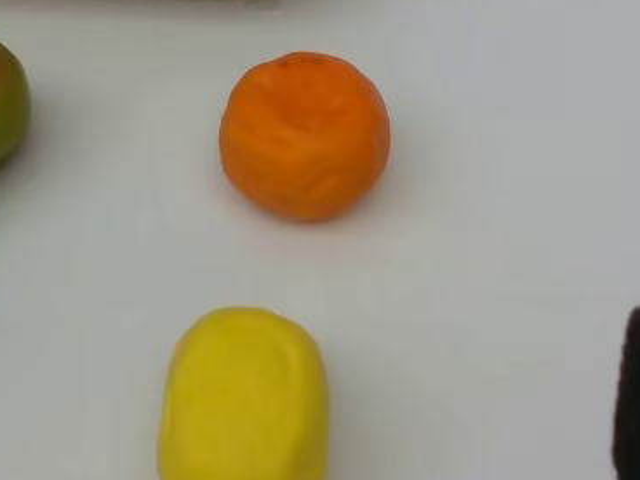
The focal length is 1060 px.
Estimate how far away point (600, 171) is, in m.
0.478
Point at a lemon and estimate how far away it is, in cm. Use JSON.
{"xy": [246, 381], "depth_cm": 35.7}
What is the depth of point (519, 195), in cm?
47.0
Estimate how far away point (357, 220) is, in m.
0.463
